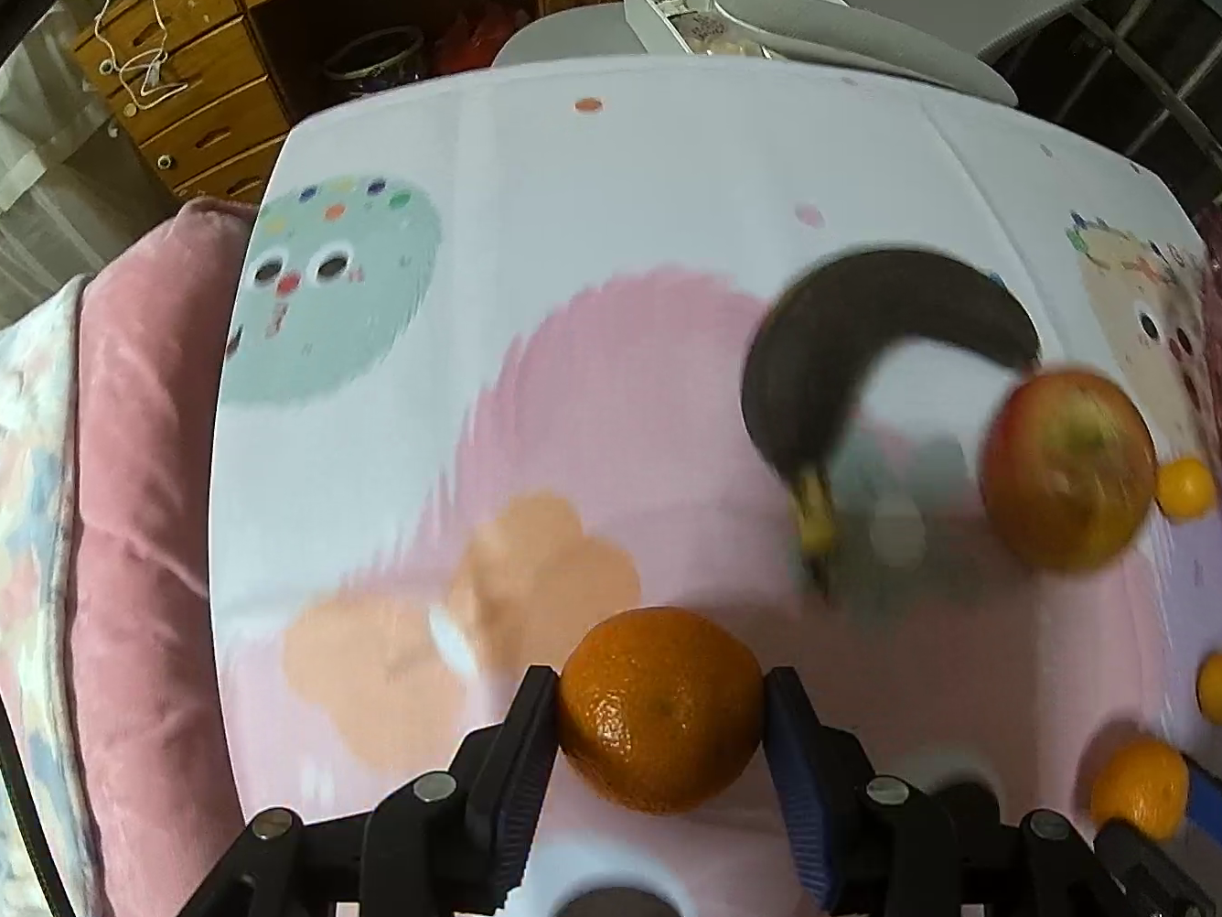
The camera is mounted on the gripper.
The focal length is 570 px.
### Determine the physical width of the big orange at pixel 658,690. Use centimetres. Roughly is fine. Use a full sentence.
The true width of the big orange at pixel 658,690 is 4 centimeters.

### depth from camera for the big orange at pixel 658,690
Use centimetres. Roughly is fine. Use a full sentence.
From where the picture was taken, the big orange at pixel 658,690 is about 10 centimeters away.

